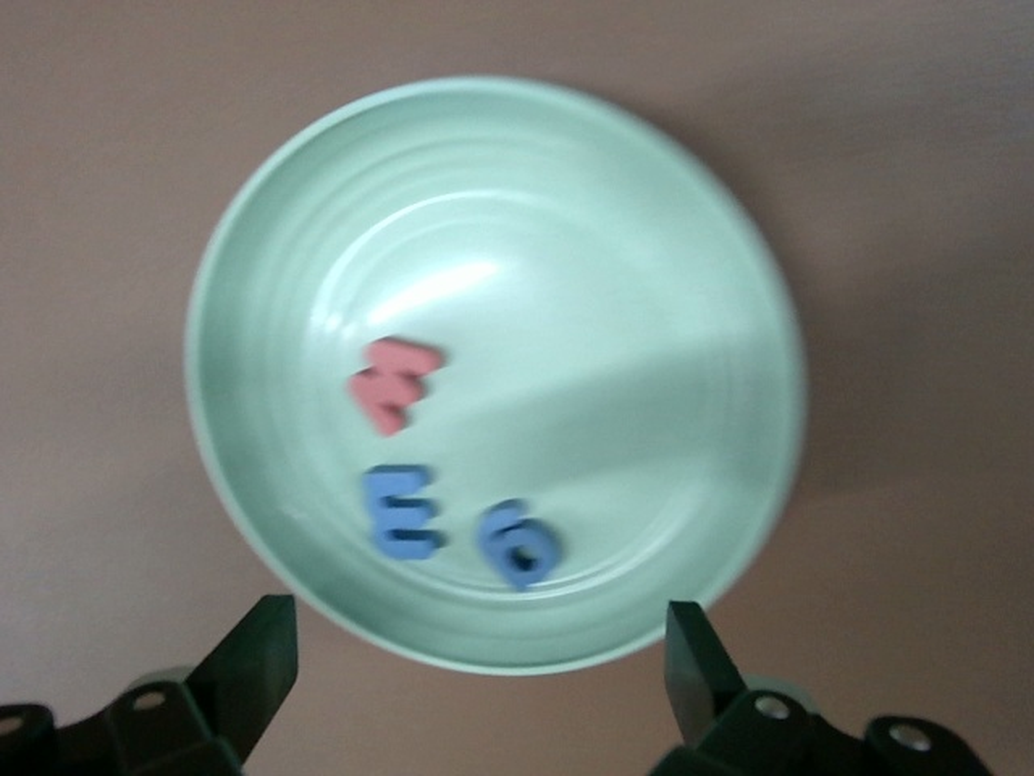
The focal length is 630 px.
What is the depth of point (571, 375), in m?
0.215
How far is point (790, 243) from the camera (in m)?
0.195
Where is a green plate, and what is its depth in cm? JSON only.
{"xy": [504, 225], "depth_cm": 20.4}
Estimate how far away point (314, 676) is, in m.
0.280
